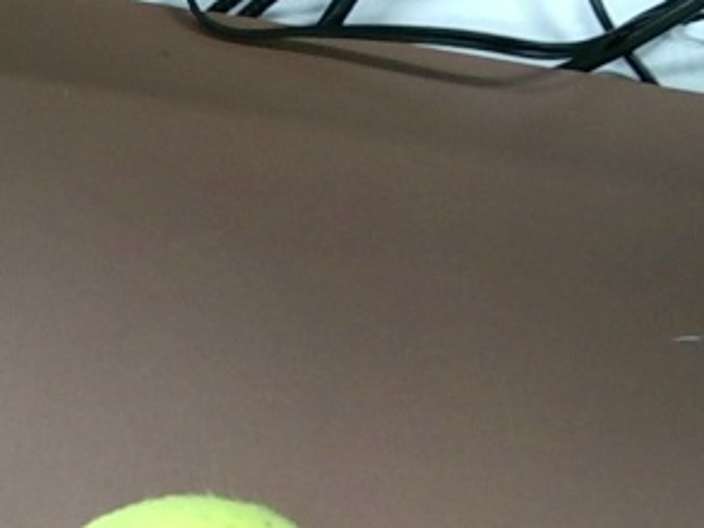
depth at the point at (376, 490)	8 inches
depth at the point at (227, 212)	10 inches
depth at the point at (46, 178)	10 inches
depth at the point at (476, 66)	11 inches
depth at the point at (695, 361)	9 inches
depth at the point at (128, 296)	9 inches
